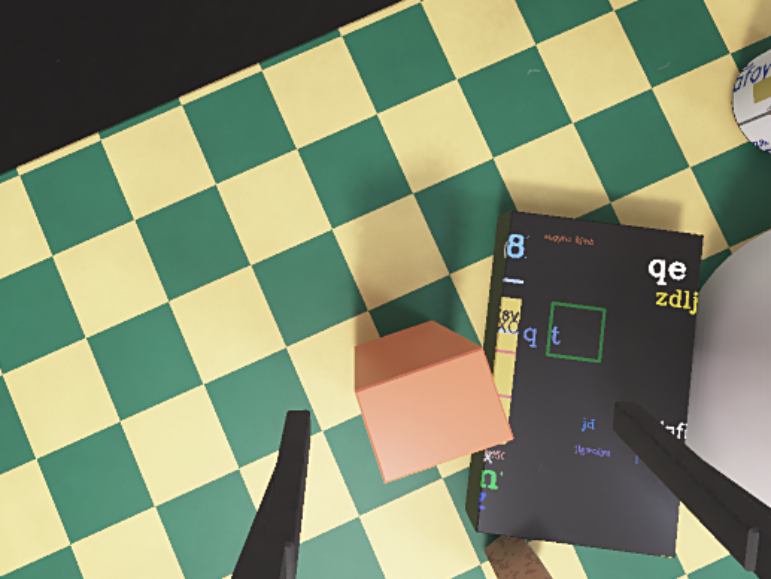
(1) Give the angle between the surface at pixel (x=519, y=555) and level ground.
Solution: 90°
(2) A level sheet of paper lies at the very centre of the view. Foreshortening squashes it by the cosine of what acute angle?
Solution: 3°
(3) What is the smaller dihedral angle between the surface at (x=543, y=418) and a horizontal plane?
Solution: 0°
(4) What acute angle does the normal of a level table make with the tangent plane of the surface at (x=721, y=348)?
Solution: 2°
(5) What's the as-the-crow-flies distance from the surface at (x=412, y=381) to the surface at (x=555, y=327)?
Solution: 14cm
